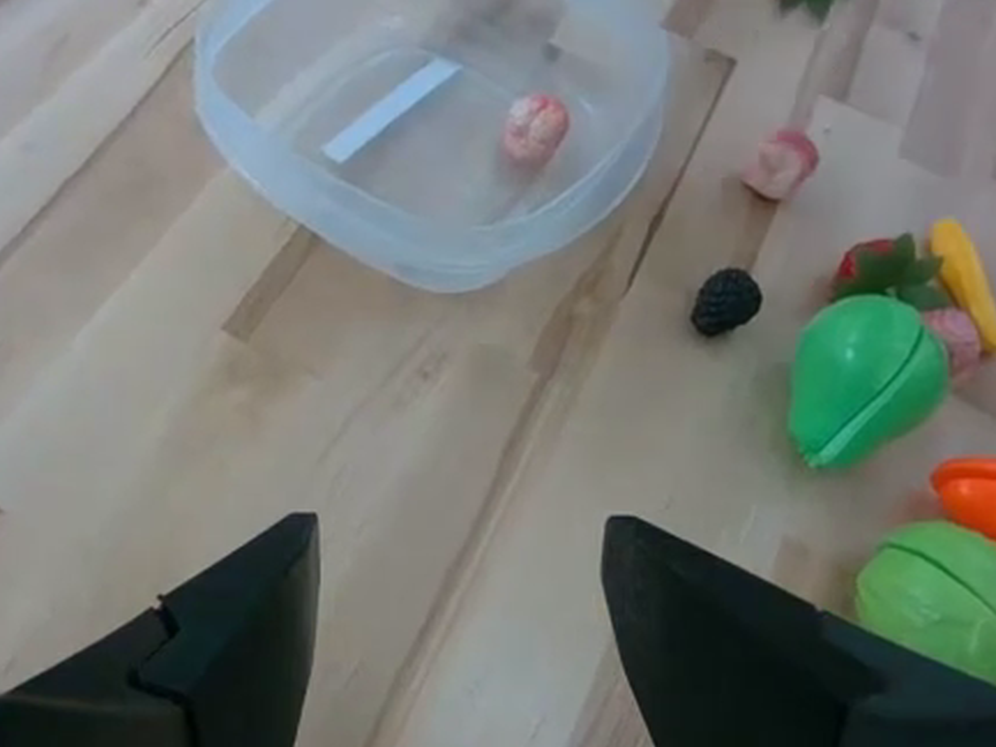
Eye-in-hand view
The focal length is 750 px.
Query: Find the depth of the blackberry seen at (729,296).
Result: 0.285 m
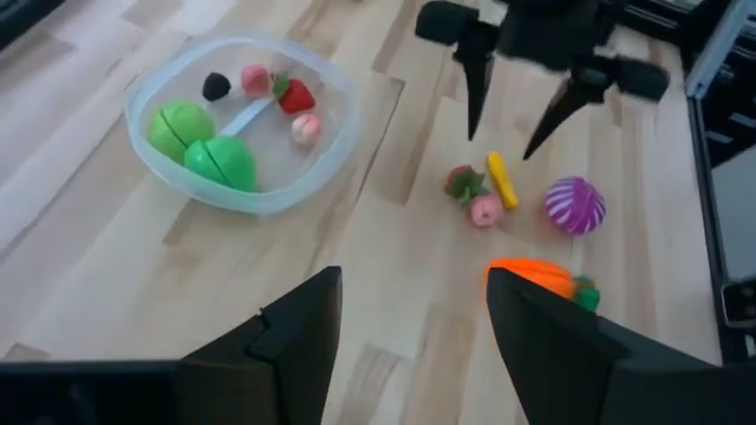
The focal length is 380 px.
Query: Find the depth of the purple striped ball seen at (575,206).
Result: 0.346 m
